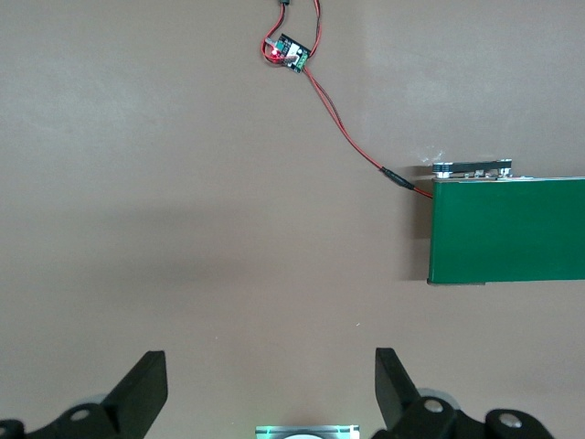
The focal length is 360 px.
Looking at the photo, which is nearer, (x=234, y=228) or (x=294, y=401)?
(x=234, y=228)

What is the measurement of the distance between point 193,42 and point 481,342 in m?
0.679

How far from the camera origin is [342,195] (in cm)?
56.2

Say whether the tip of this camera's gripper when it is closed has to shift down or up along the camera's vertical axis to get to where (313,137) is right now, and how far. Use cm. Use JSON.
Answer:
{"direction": "up", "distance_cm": 19.3}

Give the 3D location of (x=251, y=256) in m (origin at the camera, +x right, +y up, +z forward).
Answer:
(-0.072, -0.055, 0.589)

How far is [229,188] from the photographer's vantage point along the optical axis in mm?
562

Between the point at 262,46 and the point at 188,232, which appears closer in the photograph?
the point at 262,46

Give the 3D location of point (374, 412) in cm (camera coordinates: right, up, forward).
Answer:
(14.7, -35.2, 65.6)

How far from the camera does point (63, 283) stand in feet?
1.981

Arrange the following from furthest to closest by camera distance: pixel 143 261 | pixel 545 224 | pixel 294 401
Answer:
1. pixel 294 401
2. pixel 143 261
3. pixel 545 224

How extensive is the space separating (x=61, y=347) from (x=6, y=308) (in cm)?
11.4

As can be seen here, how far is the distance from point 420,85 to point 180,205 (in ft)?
1.350

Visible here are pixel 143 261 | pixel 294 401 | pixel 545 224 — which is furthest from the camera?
pixel 294 401

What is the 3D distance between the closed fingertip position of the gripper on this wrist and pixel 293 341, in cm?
48.3

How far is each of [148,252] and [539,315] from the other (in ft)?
2.215

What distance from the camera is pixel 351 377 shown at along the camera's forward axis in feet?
2.098

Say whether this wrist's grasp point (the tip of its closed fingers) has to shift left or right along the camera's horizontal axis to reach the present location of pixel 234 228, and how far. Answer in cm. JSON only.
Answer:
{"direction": "left", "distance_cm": 8.9}

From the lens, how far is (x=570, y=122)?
53.0 centimetres

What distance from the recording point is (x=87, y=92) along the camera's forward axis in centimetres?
53.1

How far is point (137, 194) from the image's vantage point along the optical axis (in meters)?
0.567

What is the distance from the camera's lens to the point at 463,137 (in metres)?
0.538

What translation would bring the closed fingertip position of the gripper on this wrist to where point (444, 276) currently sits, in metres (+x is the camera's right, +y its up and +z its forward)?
(0.229, -0.015, 0.351)

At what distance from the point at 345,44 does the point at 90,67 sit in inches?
14.92

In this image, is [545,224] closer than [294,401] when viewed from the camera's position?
Yes

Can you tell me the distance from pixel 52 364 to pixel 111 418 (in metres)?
0.687

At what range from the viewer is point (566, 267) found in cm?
50.6

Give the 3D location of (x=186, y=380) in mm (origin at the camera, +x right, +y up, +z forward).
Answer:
(-199, -287, 646)
